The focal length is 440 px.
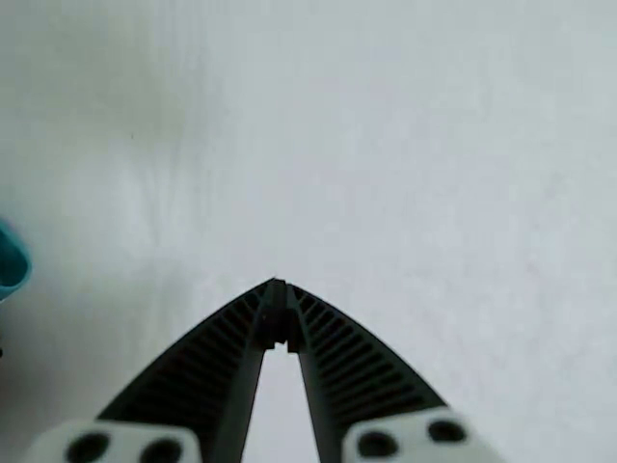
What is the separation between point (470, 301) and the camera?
189mm

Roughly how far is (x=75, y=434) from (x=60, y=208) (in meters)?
0.124

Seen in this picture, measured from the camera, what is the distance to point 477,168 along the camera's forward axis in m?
0.167

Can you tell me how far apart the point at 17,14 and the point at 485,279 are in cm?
20.0

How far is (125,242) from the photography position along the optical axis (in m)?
0.178

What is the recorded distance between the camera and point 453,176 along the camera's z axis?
0.168m

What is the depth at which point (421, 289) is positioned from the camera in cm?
18.7

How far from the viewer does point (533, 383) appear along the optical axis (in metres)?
0.203

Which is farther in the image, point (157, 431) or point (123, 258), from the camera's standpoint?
point (123, 258)

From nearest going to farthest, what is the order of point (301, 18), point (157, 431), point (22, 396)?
point (157, 431), point (301, 18), point (22, 396)

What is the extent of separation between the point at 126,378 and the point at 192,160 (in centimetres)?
10.9

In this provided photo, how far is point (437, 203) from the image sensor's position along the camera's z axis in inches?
6.79

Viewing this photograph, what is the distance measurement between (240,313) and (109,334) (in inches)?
4.25

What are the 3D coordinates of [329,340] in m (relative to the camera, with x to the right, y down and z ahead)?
(0.007, 0.027, 0.103)

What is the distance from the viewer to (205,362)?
9.5 centimetres

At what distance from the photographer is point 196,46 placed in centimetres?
15.1

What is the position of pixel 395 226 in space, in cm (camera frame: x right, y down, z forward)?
(3.9, 0.0, 17.6)

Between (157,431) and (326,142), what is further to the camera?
(326,142)

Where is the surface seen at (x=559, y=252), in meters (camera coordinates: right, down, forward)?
(0.106, 0.011, 0.179)

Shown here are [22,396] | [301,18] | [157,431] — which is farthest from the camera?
[22,396]

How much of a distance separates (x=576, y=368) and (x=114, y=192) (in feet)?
0.702

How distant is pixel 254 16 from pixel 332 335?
0.354 feet
